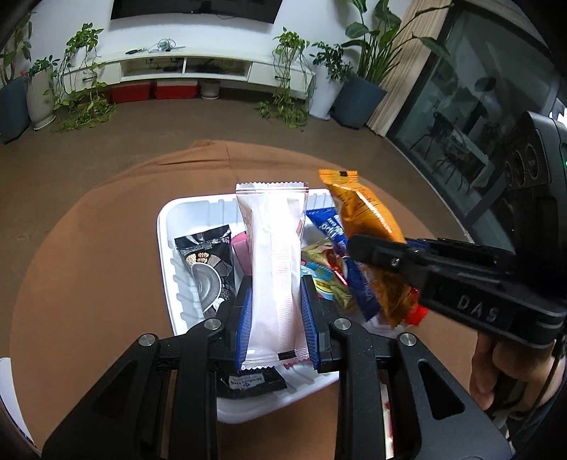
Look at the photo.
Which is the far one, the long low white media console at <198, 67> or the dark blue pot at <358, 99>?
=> Farther: the dark blue pot
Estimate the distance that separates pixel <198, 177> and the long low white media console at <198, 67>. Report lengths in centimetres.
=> Roughly 163.5 centimetres.
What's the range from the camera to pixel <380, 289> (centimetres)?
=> Depth: 12.7 centimetres.
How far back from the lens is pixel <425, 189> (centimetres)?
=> It's about 169.5 centimetres away.
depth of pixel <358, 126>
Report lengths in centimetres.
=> I'd estimate 189.2 centimetres.
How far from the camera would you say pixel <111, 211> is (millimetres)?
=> About 191 millimetres from the camera.
